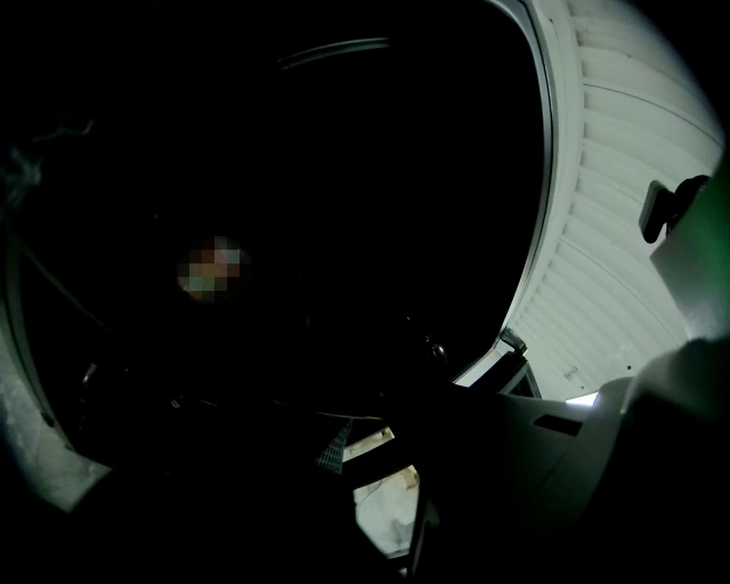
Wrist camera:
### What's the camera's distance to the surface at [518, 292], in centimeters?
around 12.6 cm

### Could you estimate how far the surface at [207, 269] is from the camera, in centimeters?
around 18.2 cm

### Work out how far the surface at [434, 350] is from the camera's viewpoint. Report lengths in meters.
around 0.222 m

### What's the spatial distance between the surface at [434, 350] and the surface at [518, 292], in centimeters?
around 13.4 cm

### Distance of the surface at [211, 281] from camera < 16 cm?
no

